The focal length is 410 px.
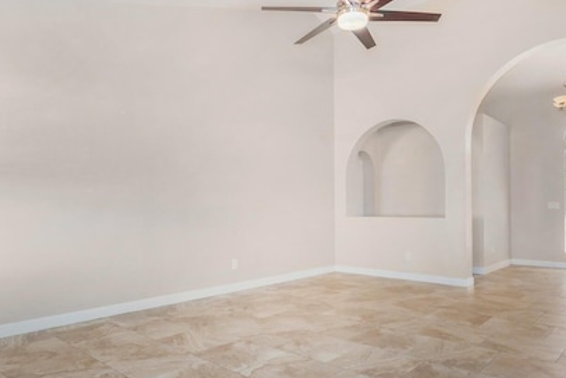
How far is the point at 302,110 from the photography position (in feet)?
20.2

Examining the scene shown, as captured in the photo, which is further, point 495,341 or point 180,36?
point 180,36

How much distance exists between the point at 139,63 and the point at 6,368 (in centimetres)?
310

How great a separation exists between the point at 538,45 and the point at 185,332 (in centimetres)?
490

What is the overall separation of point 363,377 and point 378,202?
5.21m

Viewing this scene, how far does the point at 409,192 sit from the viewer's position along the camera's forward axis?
713cm

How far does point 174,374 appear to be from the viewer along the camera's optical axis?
2.68 m

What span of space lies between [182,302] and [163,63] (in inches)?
108

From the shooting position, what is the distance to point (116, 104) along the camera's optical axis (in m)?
4.26

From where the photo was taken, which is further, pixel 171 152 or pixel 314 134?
pixel 314 134

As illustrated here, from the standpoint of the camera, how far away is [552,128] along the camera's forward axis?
7.16 meters

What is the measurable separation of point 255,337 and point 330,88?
14.4 feet

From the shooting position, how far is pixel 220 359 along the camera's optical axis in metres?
2.94

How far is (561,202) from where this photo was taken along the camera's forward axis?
7.04 metres

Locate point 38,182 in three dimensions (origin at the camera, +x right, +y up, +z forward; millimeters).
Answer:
(-2239, 52, 3766)

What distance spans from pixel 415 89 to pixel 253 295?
3.59m

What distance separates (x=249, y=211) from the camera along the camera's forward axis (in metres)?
5.40

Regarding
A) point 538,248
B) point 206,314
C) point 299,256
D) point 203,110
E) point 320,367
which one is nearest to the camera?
point 320,367

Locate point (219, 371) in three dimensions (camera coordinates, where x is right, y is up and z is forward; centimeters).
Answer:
(-43, -123, 271)

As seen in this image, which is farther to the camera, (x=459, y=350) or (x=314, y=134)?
(x=314, y=134)

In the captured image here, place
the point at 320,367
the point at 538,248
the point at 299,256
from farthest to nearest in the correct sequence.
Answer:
the point at 538,248
the point at 299,256
the point at 320,367

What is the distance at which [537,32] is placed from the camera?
4637mm

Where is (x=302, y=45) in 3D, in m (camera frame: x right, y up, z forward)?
(0.30, 2.17, 6.18)
